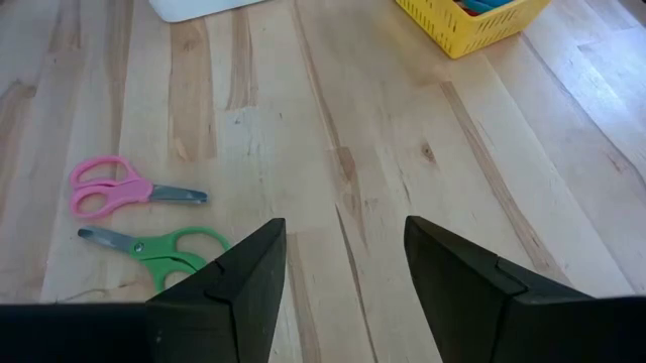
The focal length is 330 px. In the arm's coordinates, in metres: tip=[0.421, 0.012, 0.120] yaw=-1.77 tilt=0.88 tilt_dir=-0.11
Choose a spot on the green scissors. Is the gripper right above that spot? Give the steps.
Green scissors: pixel (153, 250)
Spot straight below the gripper: (358, 300)
Offset right in the picture ≈ -0.147 m
Offset up in the picture ≈ 0.034 m
Picture right, in the arm's axes = (cos(yaw), sin(yaw)) = (cos(-1.77), sin(-1.77)) = (-0.198, -0.980)
Picture up, in the arm's axes = (-sin(yaw), cos(yaw)) = (0.980, -0.198)
Move = offset right × picture right + offset up × picture up = -0.147 × (-0.198, -0.980) + 0.034 × (0.980, -0.198) = (0.062, 0.137) m
Target = tip + move = (0.421, 0.012) + (0.062, 0.137) = (0.483, 0.149) m
Distance to move = √(0.062² + 0.137²) = 0.150 m
Lined up (within 0.02 m)? 0.150 ≥ 0.02, so no
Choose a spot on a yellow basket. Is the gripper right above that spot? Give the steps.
Yellow basket: pixel (462, 33)
Spot straight below the gripper: (358, 300)
Offset right in the picture ≈ 0.102 m
Offset up in the picture ≈ 0.208 m
Picture right, in the arm's axes = (cos(yaw), sin(yaw)) = (cos(-1.77), sin(-1.77)) = (-0.198, -0.980)
Picture up, in the arm's axes = (-sin(yaw), cos(yaw)) = (0.980, -0.198)
Move = offset right × picture right + offset up × picture up = 0.102 × (-0.198, -0.980) + 0.208 × (0.980, -0.198) = (0.184, -0.141) m
Target = tip + move = (0.421, 0.012) + (0.184, -0.141) = (0.605, -0.129) m
Distance to move = √(0.184² + (-0.141)²) = 0.232 m
Lined up (within 0.02 m)? 0.232 ≥ 0.02, so no
